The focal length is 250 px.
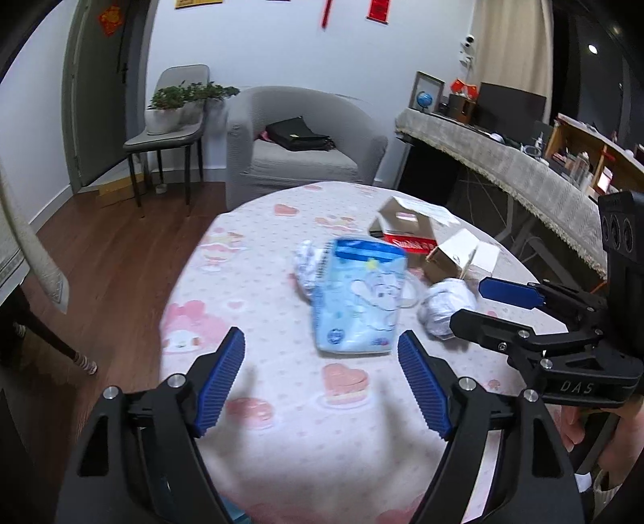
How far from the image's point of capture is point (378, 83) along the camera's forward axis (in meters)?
1.26

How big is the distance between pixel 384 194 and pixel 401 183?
1237 mm

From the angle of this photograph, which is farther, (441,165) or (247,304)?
(441,165)

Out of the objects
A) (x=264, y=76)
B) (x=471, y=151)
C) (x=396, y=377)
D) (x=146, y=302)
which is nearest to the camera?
(x=396, y=377)

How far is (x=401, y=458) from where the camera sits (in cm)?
10.9

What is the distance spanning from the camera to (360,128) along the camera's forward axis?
1.04 metres

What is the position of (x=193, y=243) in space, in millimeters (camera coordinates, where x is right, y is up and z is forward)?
(-573, 110, 1014)

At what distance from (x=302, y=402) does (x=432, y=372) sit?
85 millimetres

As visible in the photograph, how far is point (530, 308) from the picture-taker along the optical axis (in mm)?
143

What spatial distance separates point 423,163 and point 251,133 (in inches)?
42.86

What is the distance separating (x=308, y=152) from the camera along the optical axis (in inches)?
42.28

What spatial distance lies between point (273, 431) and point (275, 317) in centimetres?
8.3

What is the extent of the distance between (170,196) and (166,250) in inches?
21.77

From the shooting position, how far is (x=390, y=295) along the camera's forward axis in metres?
0.16

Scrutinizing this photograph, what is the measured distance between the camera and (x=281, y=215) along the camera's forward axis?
287 millimetres

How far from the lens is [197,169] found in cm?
142.3

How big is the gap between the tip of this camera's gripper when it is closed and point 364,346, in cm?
4.4

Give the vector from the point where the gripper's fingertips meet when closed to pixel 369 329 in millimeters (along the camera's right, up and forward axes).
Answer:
(33, -6, 28)

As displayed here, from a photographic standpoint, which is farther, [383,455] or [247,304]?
[247,304]

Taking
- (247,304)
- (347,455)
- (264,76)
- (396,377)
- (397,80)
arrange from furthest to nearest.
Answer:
(397,80) → (264,76) → (247,304) → (396,377) → (347,455)

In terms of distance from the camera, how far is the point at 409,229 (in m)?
0.23

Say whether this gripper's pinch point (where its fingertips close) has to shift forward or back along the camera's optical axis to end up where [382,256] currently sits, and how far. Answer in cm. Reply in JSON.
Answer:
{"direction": "forward", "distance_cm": 3.0}

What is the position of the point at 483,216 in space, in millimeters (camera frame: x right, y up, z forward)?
(1030, 320, 1288)

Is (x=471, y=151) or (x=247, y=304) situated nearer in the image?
(x=247, y=304)

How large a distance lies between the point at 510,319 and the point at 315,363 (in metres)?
0.23

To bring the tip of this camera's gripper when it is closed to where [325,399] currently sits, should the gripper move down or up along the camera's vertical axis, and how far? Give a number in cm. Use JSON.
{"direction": "down", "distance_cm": 4.6}

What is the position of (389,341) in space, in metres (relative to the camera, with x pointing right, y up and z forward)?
(0.048, -0.051, 0.161)
